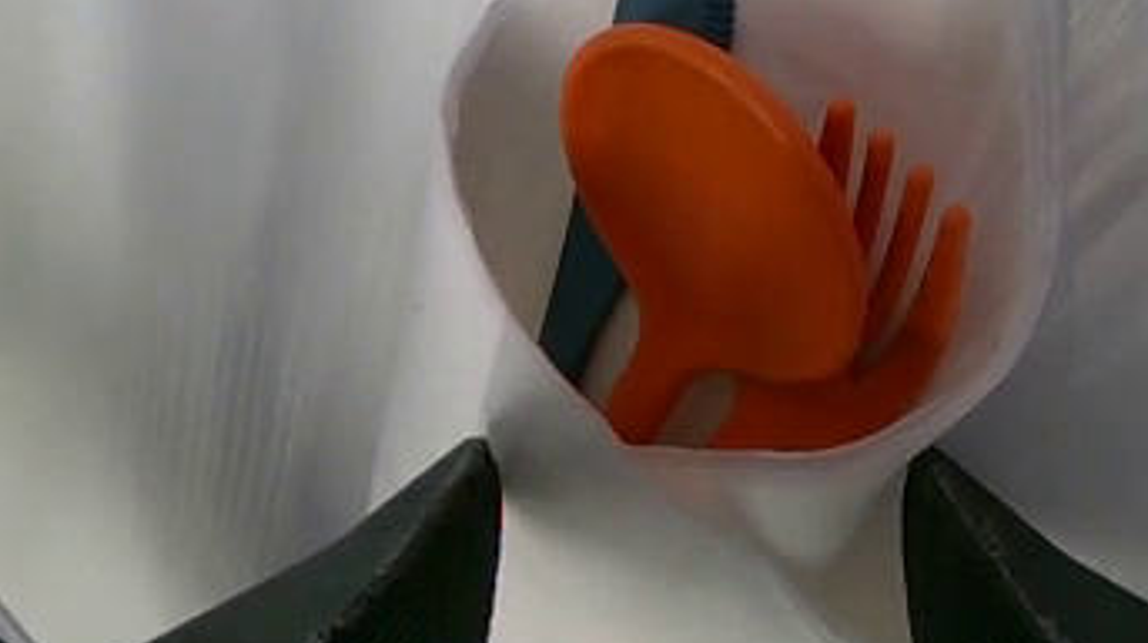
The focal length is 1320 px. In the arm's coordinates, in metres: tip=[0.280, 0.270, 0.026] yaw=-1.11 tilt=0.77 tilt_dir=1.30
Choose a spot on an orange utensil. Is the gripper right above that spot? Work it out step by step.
Orange utensil: pixel (714, 205)
Spot straight below the gripper: (700, 471)
Gap right in the picture ≈ 0.006 m
Gap up in the picture ≈ 0.035 m
Picture right, in the arm's axes = (cos(yaw), sin(yaw)) = (cos(-1.11), sin(-1.11)) = (0.445, -0.896)
Picture up, in the arm's axes = (-sin(yaw), cos(yaw)) = (0.896, 0.445)
Move = gap right * picture right + gap up * picture up = 0.006 * (0.445, -0.896) + 0.035 * (0.896, 0.445) = (0.034, 0.010) m
New position = tip + move = (0.280, 0.270) + (0.034, 0.010) = (0.314, 0.280) m
Distance to move = sqrt(0.034^2 + 0.010^2) = 0.035 m
Lined up (within 0.02 m)? 0.035 >= 0.02, so no
